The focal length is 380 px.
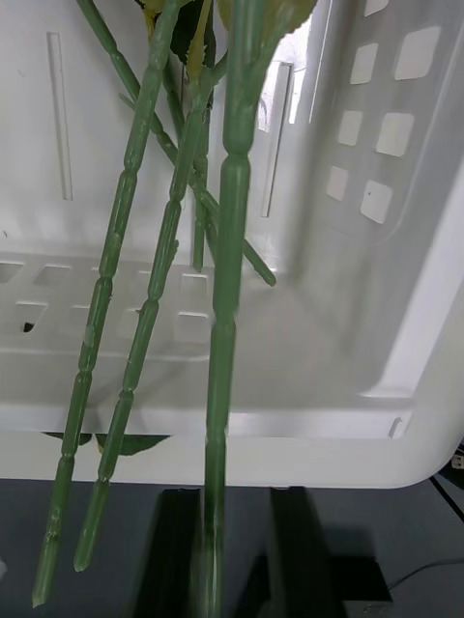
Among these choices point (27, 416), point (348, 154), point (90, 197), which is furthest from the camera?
point (90, 197)

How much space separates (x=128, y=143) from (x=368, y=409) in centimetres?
15.5

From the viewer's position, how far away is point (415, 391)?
0.150 m

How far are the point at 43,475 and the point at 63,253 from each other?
8.03 inches

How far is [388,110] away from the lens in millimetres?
145

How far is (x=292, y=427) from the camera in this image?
14.6 centimetres

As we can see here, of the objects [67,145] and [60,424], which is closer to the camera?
[60,424]

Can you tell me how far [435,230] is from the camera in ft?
0.395

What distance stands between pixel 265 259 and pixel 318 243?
34mm

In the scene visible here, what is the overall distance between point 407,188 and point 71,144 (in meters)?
0.159

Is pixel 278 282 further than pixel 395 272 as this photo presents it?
Yes

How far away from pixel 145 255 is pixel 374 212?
126 millimetres

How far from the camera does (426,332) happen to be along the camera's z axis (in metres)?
0.136

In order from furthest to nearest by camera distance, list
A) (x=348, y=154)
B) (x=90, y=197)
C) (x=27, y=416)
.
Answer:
(x=90, y=197)
(x=348, y=154)
(x=27, y=416)

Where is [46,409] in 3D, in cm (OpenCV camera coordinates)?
(-6.4, 3.6, 13.5)

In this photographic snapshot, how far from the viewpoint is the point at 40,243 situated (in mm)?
213

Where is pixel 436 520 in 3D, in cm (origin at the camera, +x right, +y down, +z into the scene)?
(74.7, 75.3, 134.1)

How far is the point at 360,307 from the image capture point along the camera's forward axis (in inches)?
6.43

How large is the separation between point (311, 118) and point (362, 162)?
0.047m

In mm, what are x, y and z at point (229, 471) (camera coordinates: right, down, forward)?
(2, 140, 327)

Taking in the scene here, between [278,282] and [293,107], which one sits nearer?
[293,107]

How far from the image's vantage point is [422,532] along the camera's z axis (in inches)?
53.73

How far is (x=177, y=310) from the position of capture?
0.188 m
